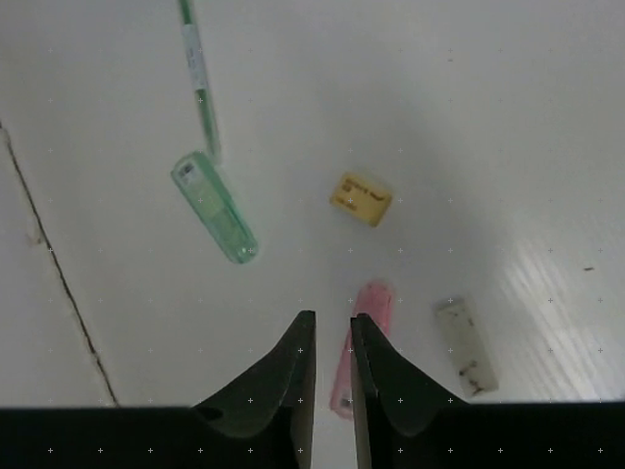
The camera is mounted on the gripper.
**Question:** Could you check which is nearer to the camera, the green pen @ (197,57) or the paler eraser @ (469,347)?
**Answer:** paler eraser

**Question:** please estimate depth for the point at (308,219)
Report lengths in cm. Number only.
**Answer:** 32.0

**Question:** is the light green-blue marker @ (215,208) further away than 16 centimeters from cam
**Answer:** yes

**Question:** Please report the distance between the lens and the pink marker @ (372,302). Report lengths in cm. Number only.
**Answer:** 29.8

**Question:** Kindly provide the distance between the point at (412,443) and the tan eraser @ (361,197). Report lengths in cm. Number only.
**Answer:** 26.3

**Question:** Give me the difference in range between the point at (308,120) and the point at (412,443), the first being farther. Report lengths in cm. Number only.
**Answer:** 28.3

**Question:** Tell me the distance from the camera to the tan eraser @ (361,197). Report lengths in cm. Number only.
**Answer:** 29.9

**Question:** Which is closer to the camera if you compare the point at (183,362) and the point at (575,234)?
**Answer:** point at (575,234)

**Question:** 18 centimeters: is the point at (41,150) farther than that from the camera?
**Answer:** yes

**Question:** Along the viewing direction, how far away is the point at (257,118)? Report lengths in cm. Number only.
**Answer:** 33.6

